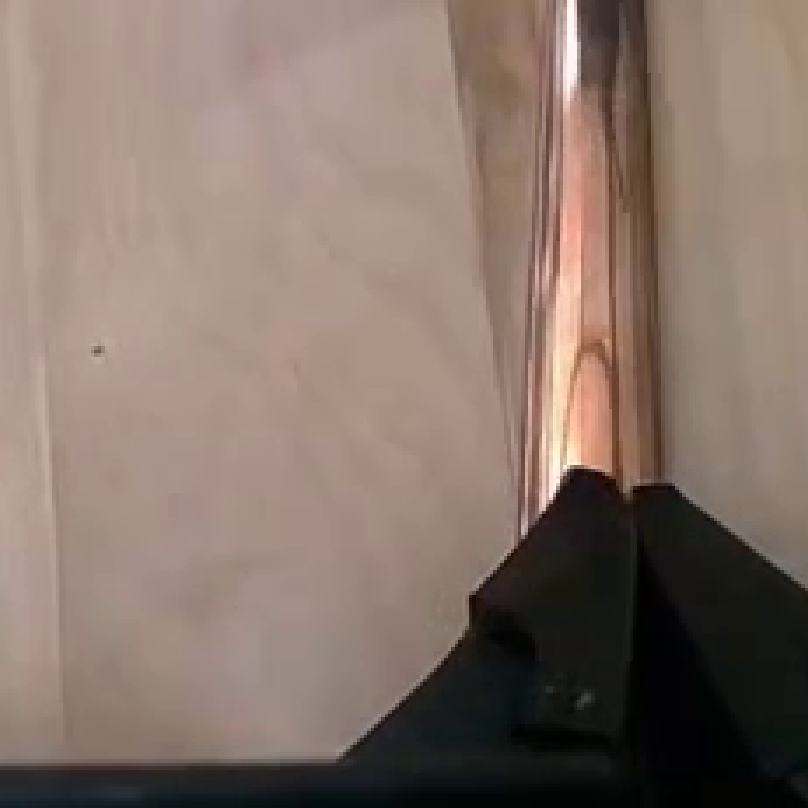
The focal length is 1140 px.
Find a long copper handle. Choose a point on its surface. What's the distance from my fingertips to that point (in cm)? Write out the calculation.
Where the fingertips would meet: pixel (646, 549), depth ≈ 11.0 cm
Long copper handle: pixel (589, 351), depth ≈ 11.0 cm
Ahead = object depth − fingertip depth = 11.0 − 11.0 = 0.0 cm
Right of the fingertips ≈ -0.5 cm
Down from the fingertips ≈ -1.9 cm
Distance = √(ahead² + right² + down²) = √(0.0² + (-0.5)² + (-1.9)²) = 2.0 cm
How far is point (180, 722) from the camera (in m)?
0.11
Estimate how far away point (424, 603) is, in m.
0.11
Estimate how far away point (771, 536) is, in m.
0.11
